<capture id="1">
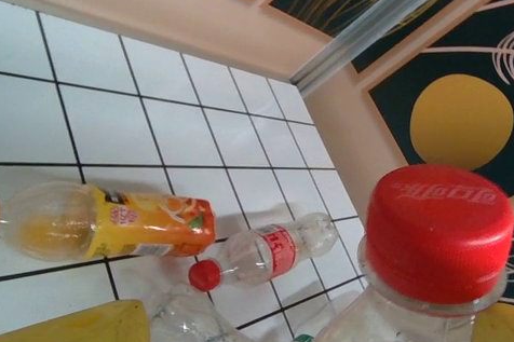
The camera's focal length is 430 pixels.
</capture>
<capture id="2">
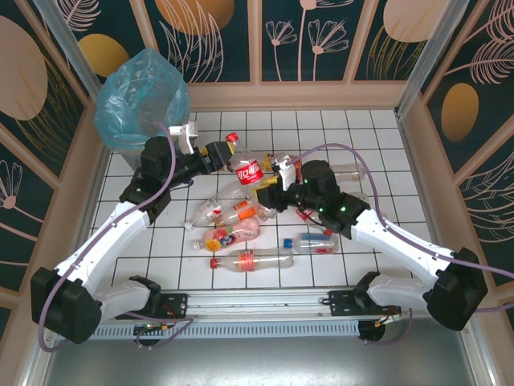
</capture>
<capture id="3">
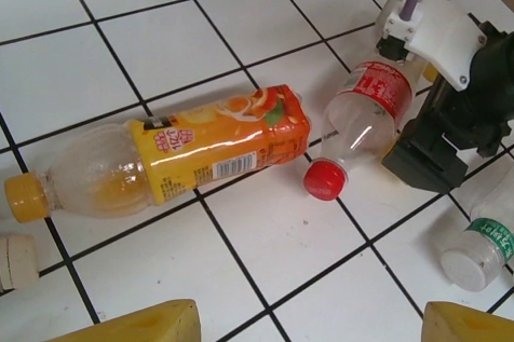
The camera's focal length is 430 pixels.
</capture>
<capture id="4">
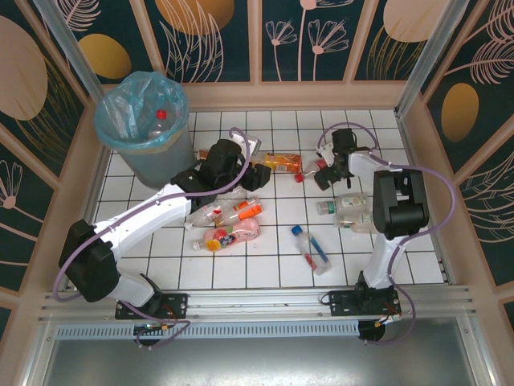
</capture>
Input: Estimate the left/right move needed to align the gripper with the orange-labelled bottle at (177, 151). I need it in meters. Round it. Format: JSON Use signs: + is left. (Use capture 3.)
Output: {"left_m": 0.09}
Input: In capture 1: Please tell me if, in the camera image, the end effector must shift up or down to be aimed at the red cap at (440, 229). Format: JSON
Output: {"estimate": "up"}
